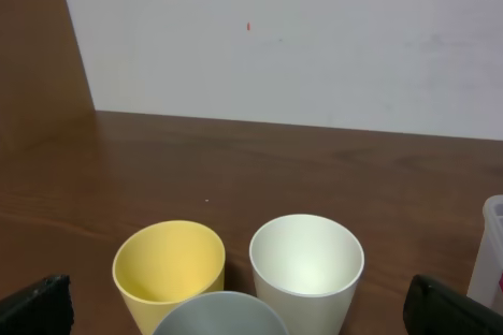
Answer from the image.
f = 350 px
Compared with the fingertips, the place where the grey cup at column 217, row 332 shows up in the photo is lower.
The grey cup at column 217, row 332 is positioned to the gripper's left.
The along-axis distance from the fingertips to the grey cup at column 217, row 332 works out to 85 mm.
